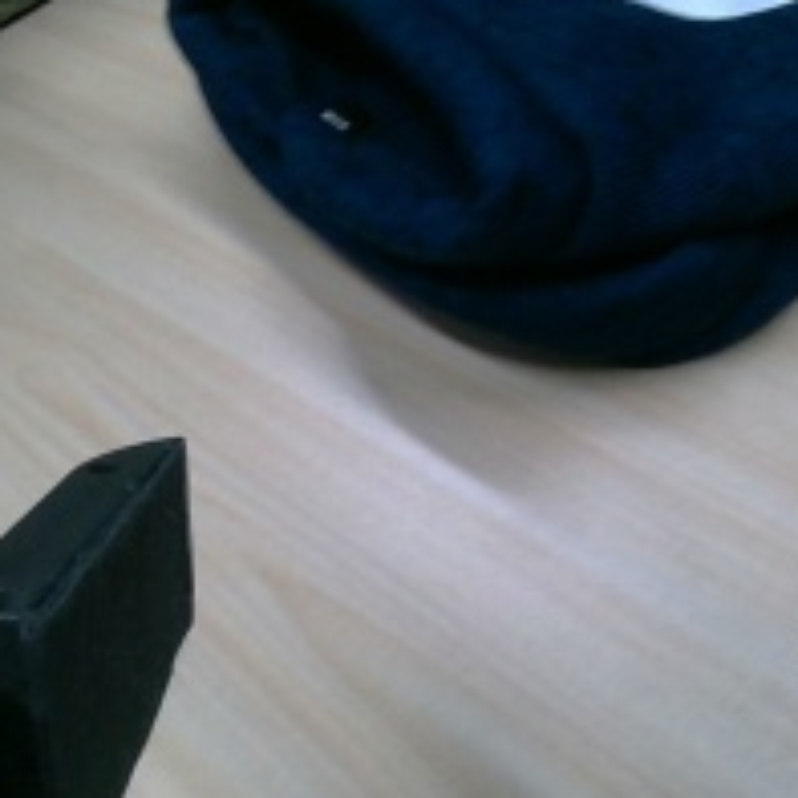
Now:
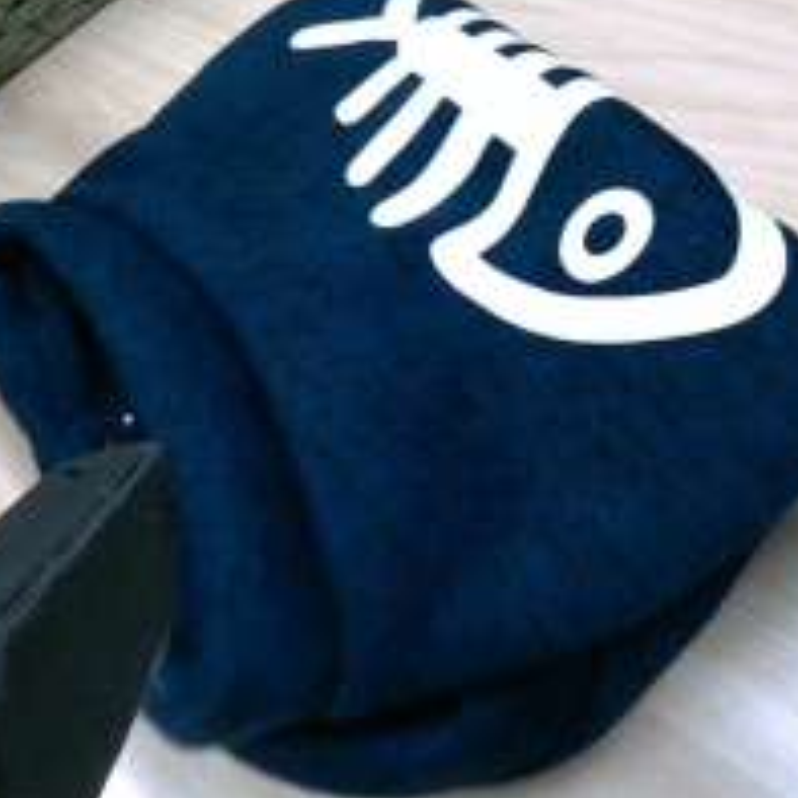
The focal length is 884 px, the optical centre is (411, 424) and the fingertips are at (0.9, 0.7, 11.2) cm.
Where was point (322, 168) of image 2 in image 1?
out of view
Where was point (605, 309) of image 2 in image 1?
out of view
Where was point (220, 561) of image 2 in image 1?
[490, 110]
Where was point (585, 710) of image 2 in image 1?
[755, 292]
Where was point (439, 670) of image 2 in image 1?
[663, 207]
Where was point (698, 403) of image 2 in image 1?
out of view
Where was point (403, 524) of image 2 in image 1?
[630, 101]
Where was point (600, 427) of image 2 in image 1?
[772, 61]
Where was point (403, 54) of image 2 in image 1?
out of view
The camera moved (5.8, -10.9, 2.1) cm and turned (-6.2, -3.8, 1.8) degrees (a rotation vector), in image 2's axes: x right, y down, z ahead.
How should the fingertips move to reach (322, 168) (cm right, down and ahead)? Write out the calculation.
Match in image 1: out of view, so can't triangulate
Depth ~ 22.0 cm
Right of the camera = (x - centre x) * depth / focal length = (322 - 411) * 22.0 / 884 = -2.2 cm
Down from the camera = (y - centre y) * depth / focal length = (168 - 424) * 22.0 / 884 = -6.4 cm
Offset = (right, down, depth) - fingertips = (-2.2, -6.4, 22.0) - (0.9, 0.7, 11.2) = (-3.1, -7.1, 10.8) cm
Would closing now pinch that exact spot? no
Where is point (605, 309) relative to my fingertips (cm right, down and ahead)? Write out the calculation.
Match in image 1: out of view, so can't triangulate
Depth ~ 17.2 cm
Right of the camera = (x - centre x) * depth / focal length = (605 - 411) * 17.2 / 884 = 3.8 cm
Down from the camera = (y - centre y) * depth / focal length = (309 - 424) * 17.2 / 884 = -2.2 cm
Offset = (right, down, depth) - fingertips = (3.8, -2.2, 17.2) - (0.9, 0.7, 11.2) = (2.9, -2.9, 6.0) cm
Would closing now pinch that exact spot? no
